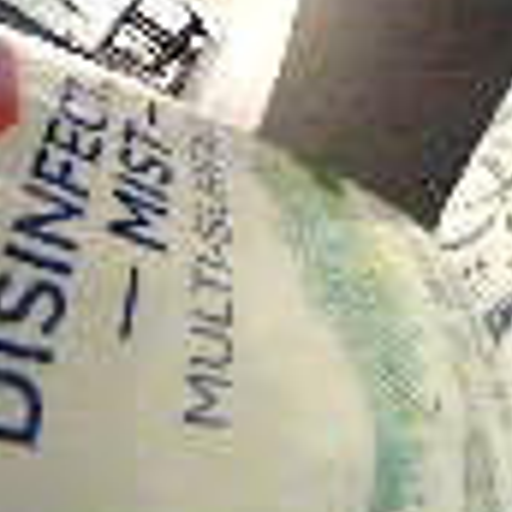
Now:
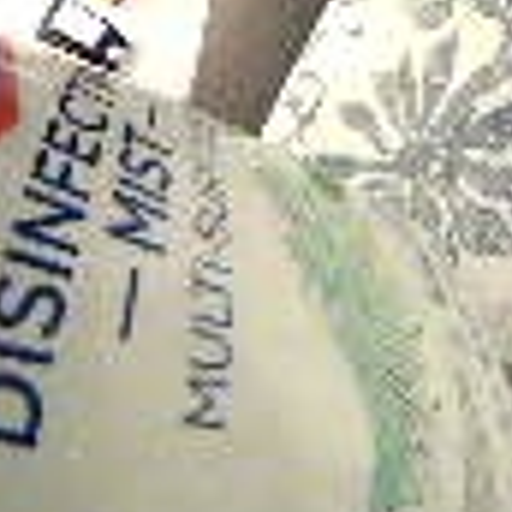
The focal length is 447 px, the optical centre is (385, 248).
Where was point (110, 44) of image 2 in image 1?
[193, 34]
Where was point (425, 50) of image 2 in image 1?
out of view
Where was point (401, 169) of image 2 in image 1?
out of view
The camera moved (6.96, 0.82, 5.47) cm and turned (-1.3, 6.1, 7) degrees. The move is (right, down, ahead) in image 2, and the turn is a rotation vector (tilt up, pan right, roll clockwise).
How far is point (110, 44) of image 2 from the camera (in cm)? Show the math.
Match in image 1: (193, 34)
Lens distortion: too large to triangulate
Depth ~ 346.5 cm
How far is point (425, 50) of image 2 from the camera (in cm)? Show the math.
Match in image 1: out of view, so can't triangulate
Depth ~ 16.1 cm
